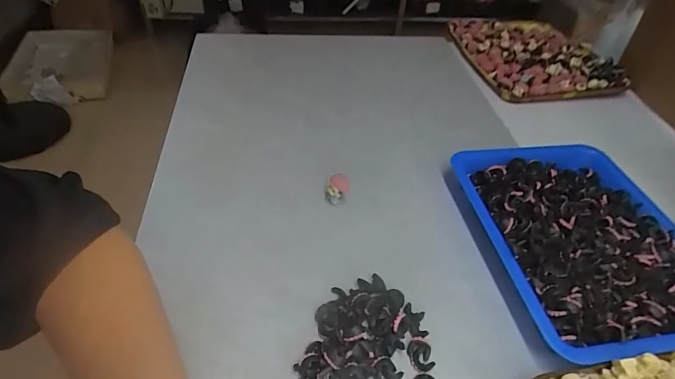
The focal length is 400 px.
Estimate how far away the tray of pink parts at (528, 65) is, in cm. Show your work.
Edge pixels: (448, 23), (629, 84)
Physical size ~ 30.1 cm
Apparent size = sqrt((629 - 448)**2 + (84 - 23)**2) = 191 px
Depth = focal length * physical size / apparent size = 400 * 30.1 / 191 = 63.0 cm
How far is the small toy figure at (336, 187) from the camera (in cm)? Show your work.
Edge pixels: (336, 173), (336, 205)
Physical size ~ 2.9 cm
Apparent size = 205 - 173 = 32 px
Depth = focal length * physical size / apparent size = 400 * 2.9 / 32 = 36.2 cm
